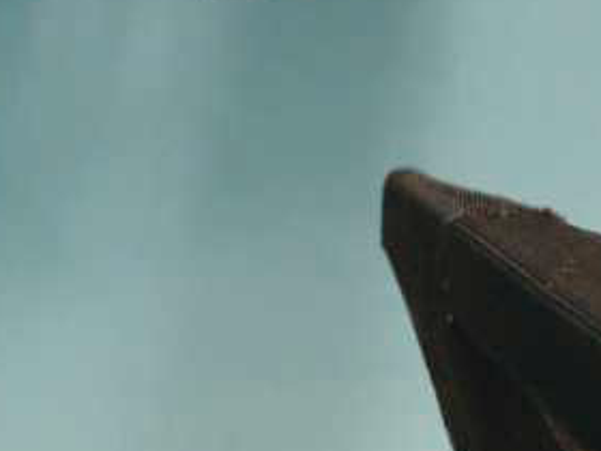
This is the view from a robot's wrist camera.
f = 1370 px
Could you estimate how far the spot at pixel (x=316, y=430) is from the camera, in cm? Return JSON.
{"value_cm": 20.3}
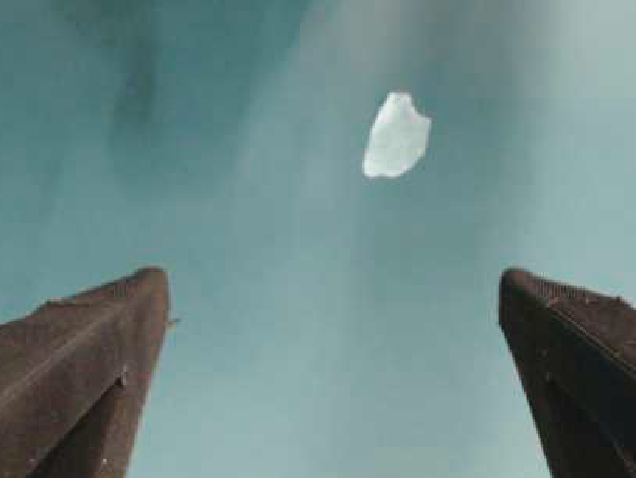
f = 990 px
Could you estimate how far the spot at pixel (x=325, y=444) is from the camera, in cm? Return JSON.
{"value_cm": 20.2}
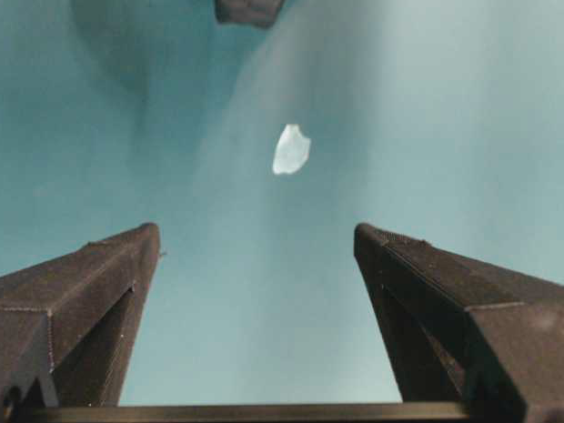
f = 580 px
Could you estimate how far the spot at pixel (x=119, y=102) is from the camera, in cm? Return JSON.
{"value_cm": 20.3}
